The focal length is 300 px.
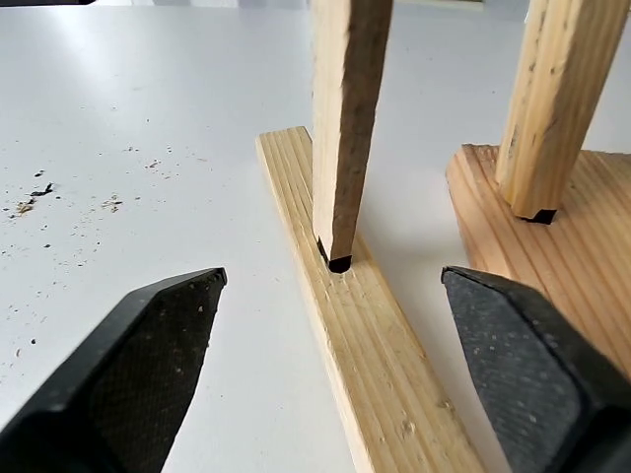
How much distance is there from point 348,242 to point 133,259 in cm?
11.7

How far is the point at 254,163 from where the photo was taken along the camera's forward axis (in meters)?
0.211

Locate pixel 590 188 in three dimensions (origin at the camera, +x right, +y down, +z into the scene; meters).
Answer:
(0.144, -0.037, 0.163)

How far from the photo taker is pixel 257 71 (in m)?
0.302

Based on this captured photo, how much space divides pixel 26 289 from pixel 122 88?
0.712 ft

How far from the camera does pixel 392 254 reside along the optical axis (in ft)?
0.535

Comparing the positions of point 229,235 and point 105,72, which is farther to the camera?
point 105,72

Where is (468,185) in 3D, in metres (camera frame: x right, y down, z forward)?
(0.082, -0.041, 0.173)

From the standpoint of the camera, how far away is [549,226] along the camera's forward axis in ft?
0.480

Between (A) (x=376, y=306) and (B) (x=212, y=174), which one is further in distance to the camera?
(B) (x=212, y=174)

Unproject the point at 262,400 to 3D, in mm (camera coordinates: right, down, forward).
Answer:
(-25, 56, 115)

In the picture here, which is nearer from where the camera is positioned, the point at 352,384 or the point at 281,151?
the point at 352,384

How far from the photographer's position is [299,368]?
0.124 meters

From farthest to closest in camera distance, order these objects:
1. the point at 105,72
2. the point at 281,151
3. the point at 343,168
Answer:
1. the point at 105,72
2. the point at 281,151
3. the point at 343,168

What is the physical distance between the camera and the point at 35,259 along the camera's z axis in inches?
6.19

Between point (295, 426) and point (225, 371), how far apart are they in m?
0.035

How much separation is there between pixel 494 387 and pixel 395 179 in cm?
15.6

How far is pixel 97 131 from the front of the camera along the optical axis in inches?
9.10

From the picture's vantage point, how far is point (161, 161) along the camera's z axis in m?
0.210

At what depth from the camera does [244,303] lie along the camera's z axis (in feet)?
0.466

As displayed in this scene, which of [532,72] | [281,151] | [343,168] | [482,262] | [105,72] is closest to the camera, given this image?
[343,168]

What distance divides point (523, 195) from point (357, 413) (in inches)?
4.85

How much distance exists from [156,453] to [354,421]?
0.058 m
